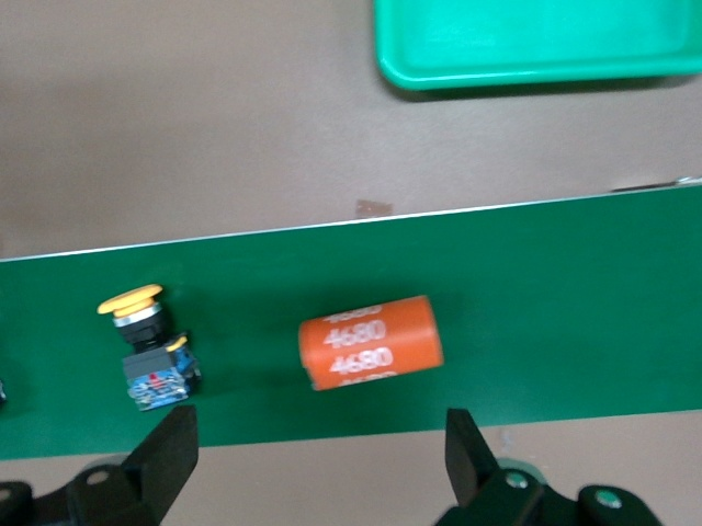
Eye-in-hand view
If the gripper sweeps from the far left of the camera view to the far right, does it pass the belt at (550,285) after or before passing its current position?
After
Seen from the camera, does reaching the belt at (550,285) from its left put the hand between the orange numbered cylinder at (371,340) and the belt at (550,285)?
Yes
